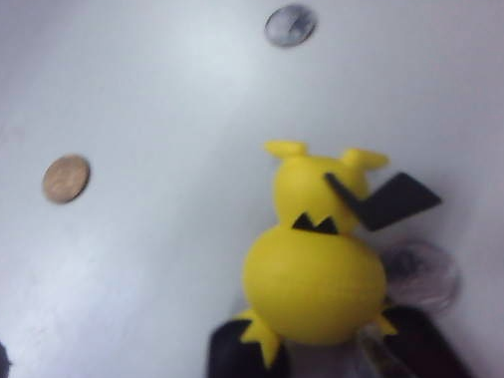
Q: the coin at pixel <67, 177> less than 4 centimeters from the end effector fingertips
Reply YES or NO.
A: NO.
